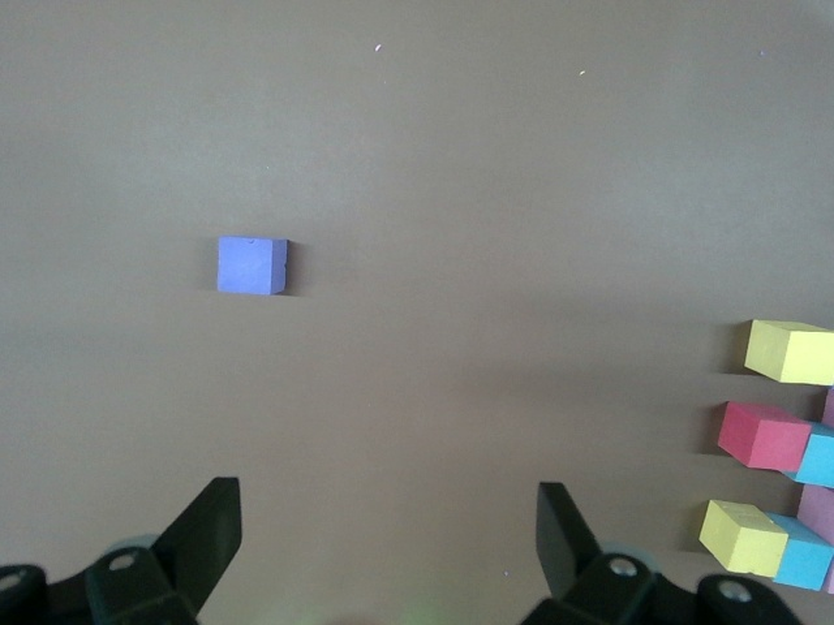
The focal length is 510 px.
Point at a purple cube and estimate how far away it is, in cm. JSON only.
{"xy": [250, 263], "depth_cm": 53.7}
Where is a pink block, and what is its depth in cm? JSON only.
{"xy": [760, 435], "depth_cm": 56.9}
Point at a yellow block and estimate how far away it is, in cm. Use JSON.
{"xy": [746, 541], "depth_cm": 58.5}
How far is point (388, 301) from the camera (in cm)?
60.4
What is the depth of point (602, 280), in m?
0.599
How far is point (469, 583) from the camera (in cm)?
66.8
